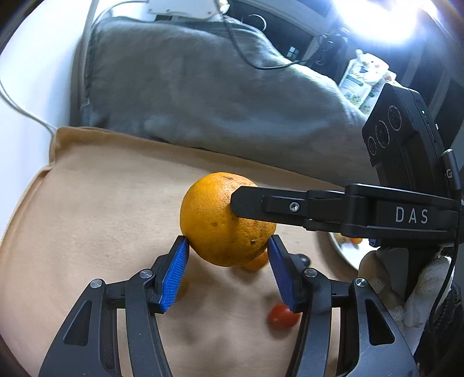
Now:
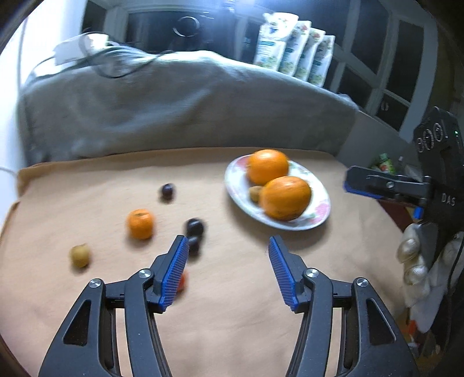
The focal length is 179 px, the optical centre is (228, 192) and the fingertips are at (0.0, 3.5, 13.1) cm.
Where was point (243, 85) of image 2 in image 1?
[351, 128]
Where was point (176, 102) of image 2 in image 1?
[297, 121]
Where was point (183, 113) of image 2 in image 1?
[299, 136]
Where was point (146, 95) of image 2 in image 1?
[271, 101]
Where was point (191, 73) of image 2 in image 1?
[318, 98]
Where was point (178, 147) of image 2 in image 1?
[277, 166]
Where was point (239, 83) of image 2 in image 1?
[350, 125]
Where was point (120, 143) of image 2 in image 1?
[221, 141]
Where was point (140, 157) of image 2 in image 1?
[235, 163]
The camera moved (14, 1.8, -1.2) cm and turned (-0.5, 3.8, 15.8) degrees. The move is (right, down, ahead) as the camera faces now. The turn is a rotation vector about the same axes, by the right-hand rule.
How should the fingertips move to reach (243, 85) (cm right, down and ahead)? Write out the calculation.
In image 1: (351, 128)
Lens distortion: too large to triangulate
Estimated depth ≈ 27.3 cm
Right of the camera ≈ 2.6 cm
Down from the camera ≈ -18.9 cm
From the fingertips = (right, down, depth) - fingertips = (2.6, -18.9, 27.3) - (0.0, 3.5, 13.1) = (2.6, -22.4, 14.2) cm
Between the fingers? no
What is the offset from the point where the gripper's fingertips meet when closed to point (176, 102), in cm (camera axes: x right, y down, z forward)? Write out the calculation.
In image 1: (297, 121)
Lens distortion: too large to triangulate
Estimated depth ≈ 25.7 cm
Right of the camera ≈ -8.5 cm
Down from the camera ≈ -14.8 cm
From the fingertips = (right, down, depth) - fingertips = (-8.5, -14.8, 25.7) - (0.0, 3.5, 13.1) = (-8.5, -18.3, 12.6) cm
Between the fingers? no
